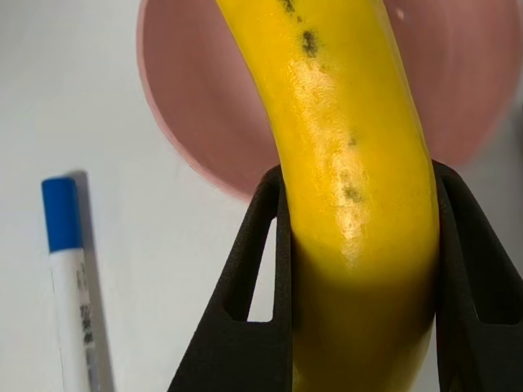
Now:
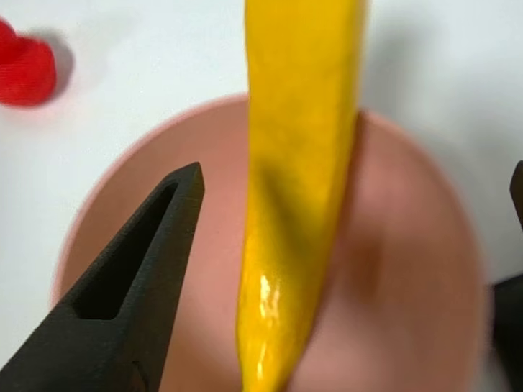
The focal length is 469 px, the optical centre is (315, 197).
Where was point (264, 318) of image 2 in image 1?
[343, 113]
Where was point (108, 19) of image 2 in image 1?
out of view
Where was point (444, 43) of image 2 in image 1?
out of view
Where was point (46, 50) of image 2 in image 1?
out of view
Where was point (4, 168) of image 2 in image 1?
out of view
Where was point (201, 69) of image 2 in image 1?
out of view
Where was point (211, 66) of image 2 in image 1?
out of view
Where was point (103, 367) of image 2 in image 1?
on the gripper
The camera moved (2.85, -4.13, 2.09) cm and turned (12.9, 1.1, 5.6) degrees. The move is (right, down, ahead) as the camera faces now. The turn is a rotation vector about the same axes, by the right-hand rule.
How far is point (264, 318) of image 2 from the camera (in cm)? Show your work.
In image 1: (343, 113)
Lens distortion: small
With the camera's turn undone = (343, 113) rotated by (-12.9, -1.1, -5.6) degrees = (331, 218)
Parallax in y = 218 − 318 = -100 px
Pixels from centre = 218 − 197 = 21 px
Depth = (focal length × move down − pixels from centre × move ahead) ÷ parallax = (469 × (-4.13) − 21 × 2.09) ÷ (-100) = (-1936.97 − 43.89) ÷ (-100) = -1980.86 ÷ (-100) = 19.8 cm
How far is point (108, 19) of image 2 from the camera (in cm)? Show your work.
In image 1: out of view, so can't triangulate
Depth by eye ≈ 31.3 cm
